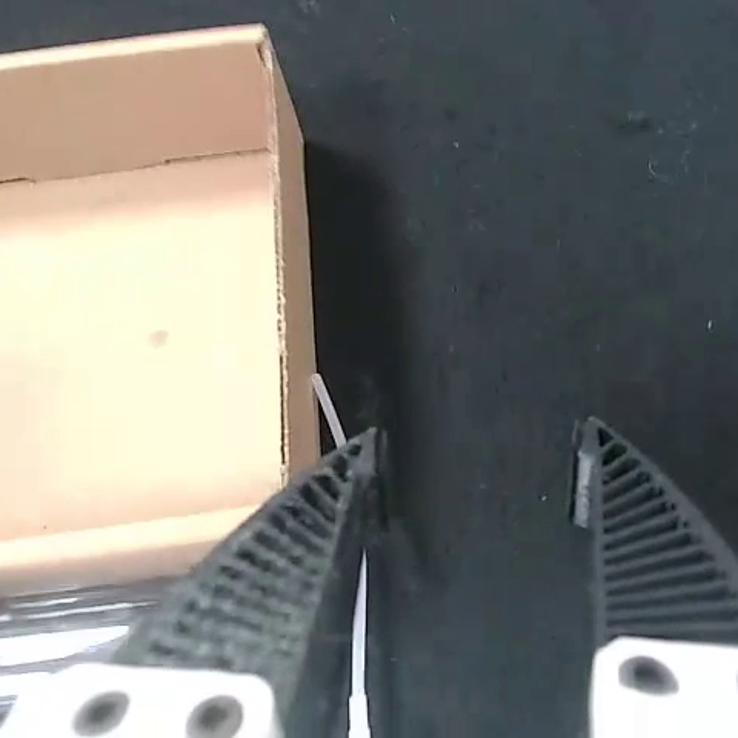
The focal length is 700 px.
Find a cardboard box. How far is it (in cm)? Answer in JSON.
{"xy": [142, 334], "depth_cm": 22.3}
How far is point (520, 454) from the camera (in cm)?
20.2
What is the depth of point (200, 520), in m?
0.15
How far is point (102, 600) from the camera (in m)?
0.18
